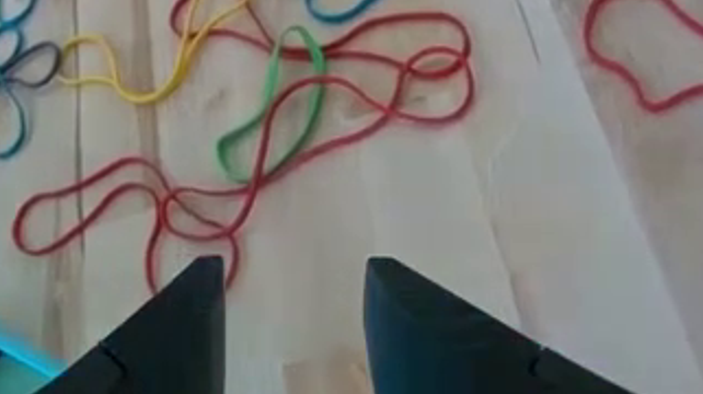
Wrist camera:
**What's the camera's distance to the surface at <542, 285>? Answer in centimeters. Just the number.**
25.6

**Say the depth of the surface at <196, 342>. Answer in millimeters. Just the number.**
75

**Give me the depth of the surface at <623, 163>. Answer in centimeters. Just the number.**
26.3

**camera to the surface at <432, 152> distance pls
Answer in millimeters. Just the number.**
283

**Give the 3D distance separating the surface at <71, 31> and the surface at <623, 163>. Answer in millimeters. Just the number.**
272

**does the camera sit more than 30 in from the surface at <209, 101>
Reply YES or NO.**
NO

